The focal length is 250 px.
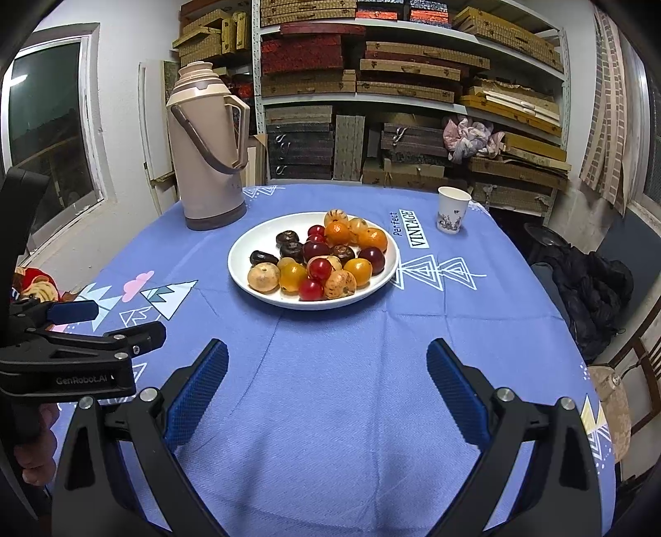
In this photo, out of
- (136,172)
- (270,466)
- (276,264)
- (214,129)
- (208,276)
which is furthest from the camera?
(136,172)

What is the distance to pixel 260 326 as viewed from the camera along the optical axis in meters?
0.303

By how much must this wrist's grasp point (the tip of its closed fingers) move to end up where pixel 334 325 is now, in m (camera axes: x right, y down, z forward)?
(0.009, 0.028, 0.175)

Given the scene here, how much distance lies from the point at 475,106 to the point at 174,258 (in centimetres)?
146.7

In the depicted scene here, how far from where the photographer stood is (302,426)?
0.668 ft

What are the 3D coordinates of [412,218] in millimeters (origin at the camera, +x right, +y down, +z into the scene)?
(194, -121, 541)

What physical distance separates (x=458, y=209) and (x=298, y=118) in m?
1.183

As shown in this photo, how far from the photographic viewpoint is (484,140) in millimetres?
1040

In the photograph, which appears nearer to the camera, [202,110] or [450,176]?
[202,110]

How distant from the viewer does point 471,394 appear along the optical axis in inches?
2.77

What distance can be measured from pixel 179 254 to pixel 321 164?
1165mm

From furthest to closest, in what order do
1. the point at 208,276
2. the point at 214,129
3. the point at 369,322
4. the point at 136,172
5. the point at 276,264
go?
the point at 136,172 > the point at 214,129 > the point at 208,276 > the point at 276,264 > the point at 369,322

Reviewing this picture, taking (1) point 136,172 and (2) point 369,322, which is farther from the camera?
(1) point 136,172

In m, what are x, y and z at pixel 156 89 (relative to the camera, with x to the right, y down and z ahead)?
(-1.075, -1.158, 1.011)

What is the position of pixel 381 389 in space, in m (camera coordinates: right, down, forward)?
(0.055, 0.118, 0.233)

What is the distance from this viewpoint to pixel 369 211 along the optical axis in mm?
569

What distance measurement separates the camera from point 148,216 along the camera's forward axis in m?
1.309

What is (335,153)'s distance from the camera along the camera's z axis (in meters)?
1.355

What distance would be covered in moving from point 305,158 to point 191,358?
1376 millimetres

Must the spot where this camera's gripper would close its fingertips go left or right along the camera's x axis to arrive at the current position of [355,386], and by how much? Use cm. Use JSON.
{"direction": "right", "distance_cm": 2.8}

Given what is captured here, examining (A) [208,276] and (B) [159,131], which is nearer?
(A) [208,276]

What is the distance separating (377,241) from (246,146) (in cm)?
36.2

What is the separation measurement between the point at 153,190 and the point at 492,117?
2.087 m

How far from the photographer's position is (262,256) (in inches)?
14.02

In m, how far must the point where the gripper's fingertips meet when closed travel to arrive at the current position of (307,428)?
0.131

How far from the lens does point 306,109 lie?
1.221m

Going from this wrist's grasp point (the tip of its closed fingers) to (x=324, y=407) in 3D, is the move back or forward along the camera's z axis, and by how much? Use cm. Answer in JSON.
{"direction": "forward", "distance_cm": 9.0}
